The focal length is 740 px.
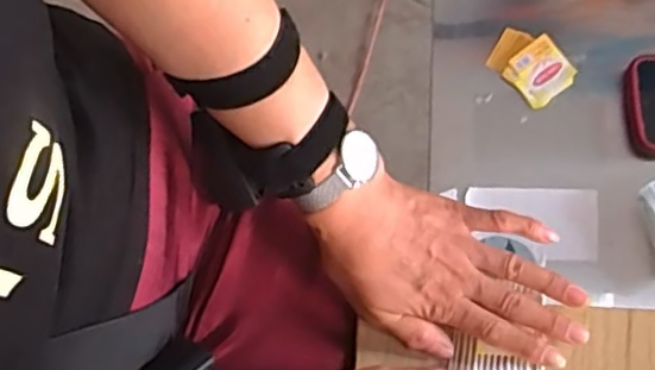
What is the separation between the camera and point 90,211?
1.264ft

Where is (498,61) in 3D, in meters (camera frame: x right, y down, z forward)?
(0.147, -0.106, 0.629)

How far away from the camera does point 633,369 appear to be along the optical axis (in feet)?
1.63

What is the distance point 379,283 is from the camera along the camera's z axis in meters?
0.47

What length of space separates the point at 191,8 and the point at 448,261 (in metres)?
0.23

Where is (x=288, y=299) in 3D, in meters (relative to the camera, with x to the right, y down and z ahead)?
(-0.027, 0.078, 0.499)

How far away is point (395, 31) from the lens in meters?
1.19

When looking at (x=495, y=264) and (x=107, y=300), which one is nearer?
(x=107, y=300)

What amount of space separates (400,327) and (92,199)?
213mm

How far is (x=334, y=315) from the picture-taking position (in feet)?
1.70

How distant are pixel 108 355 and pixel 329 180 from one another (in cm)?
15.5

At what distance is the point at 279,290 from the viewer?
49.7 centimetres

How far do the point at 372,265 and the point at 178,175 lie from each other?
134mm

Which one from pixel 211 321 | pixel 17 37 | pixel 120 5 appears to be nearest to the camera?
pixel 17 37

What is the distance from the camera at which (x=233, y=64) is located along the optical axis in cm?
38.8

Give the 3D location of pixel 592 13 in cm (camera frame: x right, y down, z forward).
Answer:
(24.7, -15.9, 68.3)

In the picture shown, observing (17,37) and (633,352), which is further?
(633,352)

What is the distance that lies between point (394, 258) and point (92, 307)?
0.617ft

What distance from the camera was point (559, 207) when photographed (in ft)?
1.95

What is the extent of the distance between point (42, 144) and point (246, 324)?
260mm

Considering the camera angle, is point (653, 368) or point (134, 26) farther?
point (653, 368)

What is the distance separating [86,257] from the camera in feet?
1.23

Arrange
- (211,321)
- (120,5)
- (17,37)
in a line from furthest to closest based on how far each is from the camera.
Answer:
(211,321), (120,5), (17,37)
